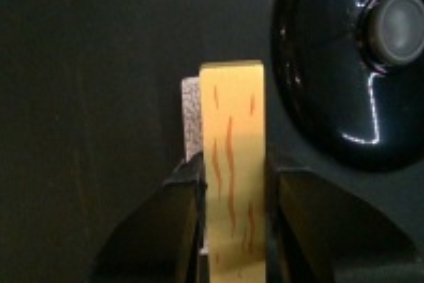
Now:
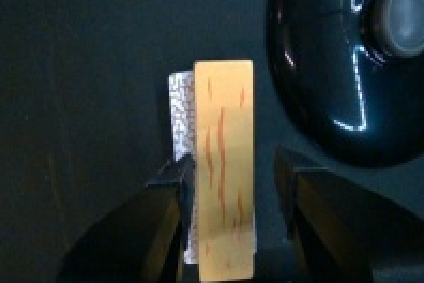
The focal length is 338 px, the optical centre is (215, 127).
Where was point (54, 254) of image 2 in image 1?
[76, 243]
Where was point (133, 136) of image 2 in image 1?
[150, 137]
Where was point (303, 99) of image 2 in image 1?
[305, 106]
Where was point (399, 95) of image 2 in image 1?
[397, 103]
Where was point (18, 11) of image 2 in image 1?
[53, 25]
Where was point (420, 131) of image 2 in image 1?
[419, 138]
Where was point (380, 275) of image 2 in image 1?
on the gripper
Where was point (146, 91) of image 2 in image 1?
[162, 96]
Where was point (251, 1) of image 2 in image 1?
[258, 16]
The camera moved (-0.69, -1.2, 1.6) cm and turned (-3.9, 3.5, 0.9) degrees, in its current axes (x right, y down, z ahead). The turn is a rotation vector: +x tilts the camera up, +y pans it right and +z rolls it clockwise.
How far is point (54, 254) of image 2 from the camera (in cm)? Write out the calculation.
Match in image 1: (76, 243)
Lens distortion: small, but non-square pixels can throw off triangulation
Depth: about 18.3 cm
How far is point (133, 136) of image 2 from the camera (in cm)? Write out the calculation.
Match in image 1: (150, 137)
Lens distortion: small
Corrected for the turn = (150, 137) rotated by (3.9, -3.5, -0.9) degrees = (128, 115)
Disparity in y = 115 - 136 = -21 px
Pixels from centre = 115 - 127 = -12 px
Depth = (focal length * move down - pixels from centre * move ahead) / disparity = (338 * (-1.2) - (-12) * 1.6) / (-21) = (-405.6 - (-19.2)) / (-21) = -386.4 / (-21) = 18.4 cm
